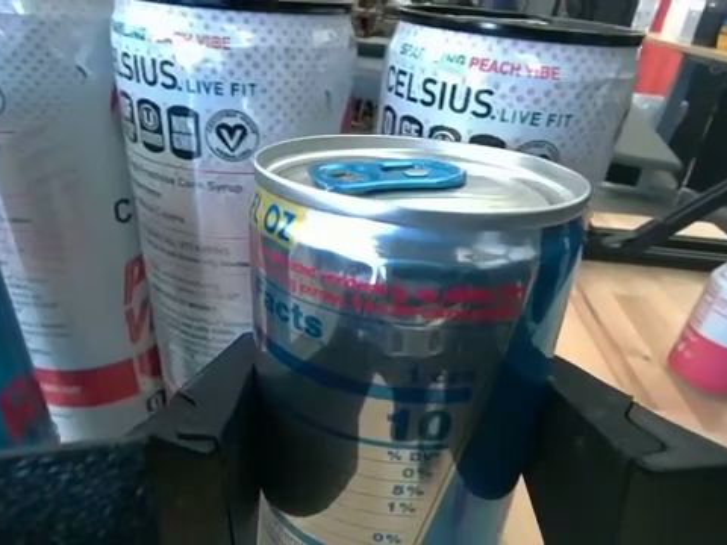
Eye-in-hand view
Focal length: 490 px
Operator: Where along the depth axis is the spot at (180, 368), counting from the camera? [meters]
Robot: approximately 0.140 metres
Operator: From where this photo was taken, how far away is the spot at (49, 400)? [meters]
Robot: approximately 0.158 metres
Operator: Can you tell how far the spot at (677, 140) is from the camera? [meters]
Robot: approximately 3.096 metres
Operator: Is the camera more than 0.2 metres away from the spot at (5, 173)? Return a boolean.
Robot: false
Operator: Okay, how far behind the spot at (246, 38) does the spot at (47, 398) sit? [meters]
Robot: approximately 0.064 metres
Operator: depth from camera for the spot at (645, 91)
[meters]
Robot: approximately 3.257 metres
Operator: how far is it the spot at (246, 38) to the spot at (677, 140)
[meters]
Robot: approximately 3.689 metres
